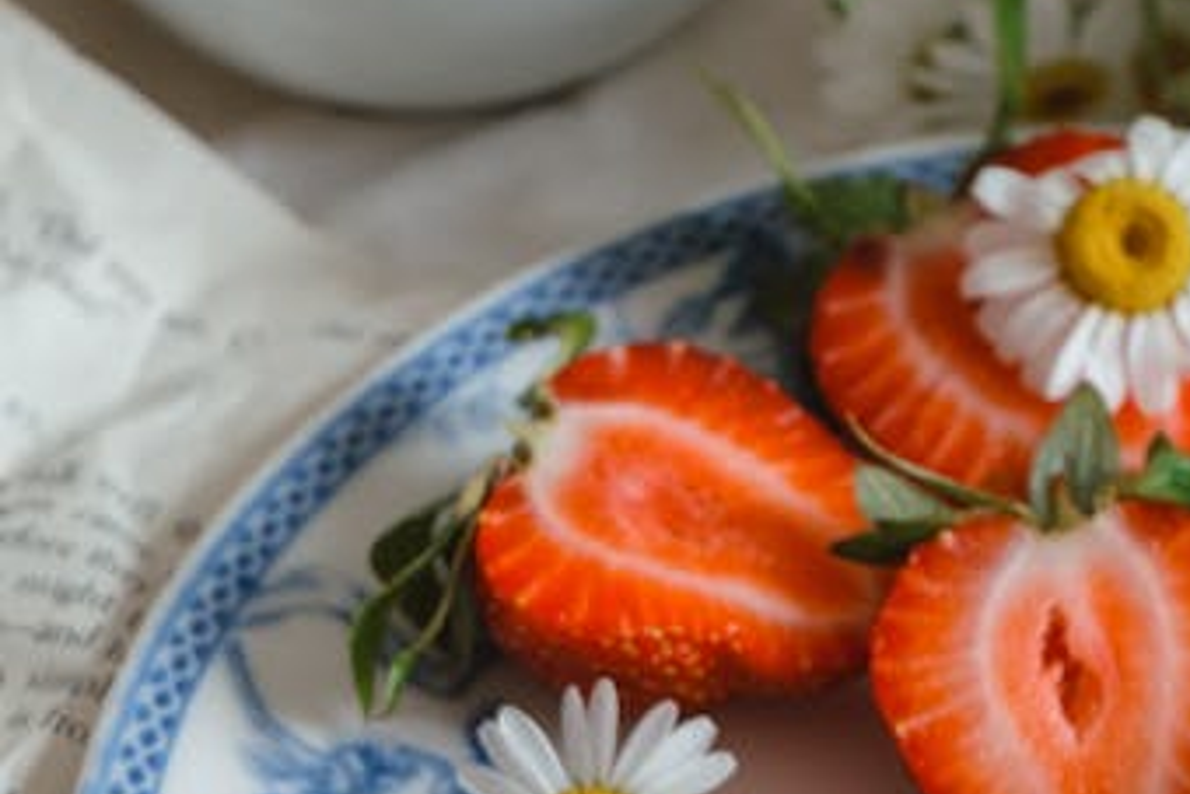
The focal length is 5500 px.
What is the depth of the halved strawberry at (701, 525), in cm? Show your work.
Edges: (474, 573), (881, 573)
Actual span: about 3.8 cm
Apparent span = 881 - 474 = 407 px
Depth = focal length * actual span / apparent span = 5500 * 3.8 / 407 = 51.4 cm
